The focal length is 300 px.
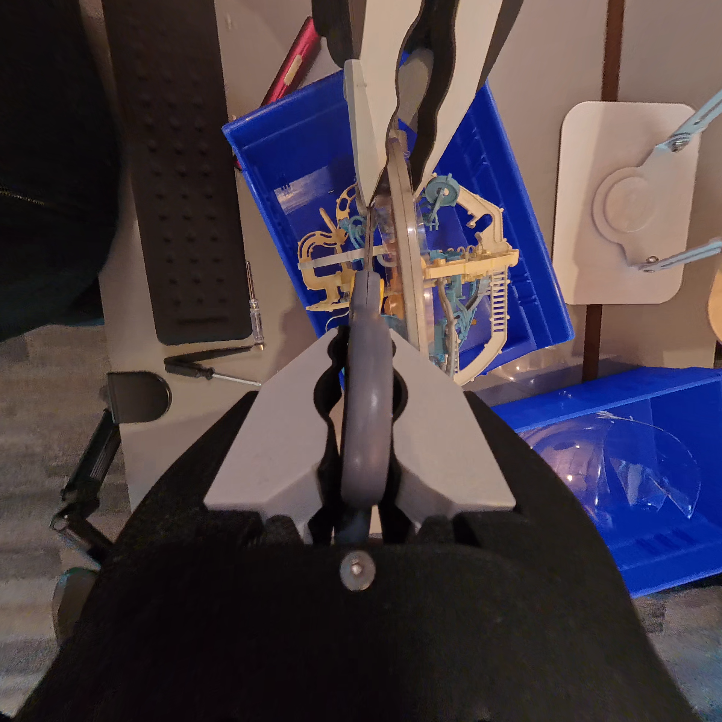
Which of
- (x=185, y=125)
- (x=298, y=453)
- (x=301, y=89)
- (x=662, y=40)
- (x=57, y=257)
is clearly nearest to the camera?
(x=298, y=453)

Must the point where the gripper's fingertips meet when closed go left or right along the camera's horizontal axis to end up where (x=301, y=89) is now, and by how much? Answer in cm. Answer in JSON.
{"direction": "left", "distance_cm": 4.7}

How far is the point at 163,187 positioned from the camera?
0.313m

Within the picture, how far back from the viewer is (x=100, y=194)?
293 millimetres

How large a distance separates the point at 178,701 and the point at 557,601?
0.175 feet

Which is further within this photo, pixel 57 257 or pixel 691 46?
pixel 691 46

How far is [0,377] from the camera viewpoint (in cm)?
127.4

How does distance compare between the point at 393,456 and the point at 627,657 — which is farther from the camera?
the point at 393,456

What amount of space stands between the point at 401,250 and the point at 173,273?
0.279 metres

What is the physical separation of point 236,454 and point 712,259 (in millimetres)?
580

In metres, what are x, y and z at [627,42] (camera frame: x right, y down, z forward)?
(0.300, -0.359, 0.341)

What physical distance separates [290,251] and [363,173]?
13.4 centimetres

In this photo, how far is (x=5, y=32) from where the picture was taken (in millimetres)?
196

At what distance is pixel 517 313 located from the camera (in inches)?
12.85

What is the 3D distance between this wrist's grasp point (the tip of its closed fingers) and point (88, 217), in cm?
31.1

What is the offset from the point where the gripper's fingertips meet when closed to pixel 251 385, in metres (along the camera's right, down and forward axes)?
(-0.134, 0.045, 0.215)

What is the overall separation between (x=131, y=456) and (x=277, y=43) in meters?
0.494

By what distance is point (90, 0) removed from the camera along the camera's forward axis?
30.5 centimetres

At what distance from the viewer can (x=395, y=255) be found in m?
0.173

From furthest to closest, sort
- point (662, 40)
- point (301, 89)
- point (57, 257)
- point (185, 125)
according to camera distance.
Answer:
point (662, 40) > point (185, 125) > point (57, 257) > point (301, 89)

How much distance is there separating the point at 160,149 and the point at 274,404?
364mm

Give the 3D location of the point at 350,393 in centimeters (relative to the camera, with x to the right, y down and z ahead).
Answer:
(-0.3, 0.9, 7.9)

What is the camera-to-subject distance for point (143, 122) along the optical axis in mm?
304

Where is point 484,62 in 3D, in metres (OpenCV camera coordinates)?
(0.062, -0.149, 0.151)

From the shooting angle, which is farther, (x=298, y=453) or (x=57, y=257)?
(x=57, y=257)

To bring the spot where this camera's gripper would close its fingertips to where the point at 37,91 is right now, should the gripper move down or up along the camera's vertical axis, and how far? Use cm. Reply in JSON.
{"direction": "up", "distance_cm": 17.9}

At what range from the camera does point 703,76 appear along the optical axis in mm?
350
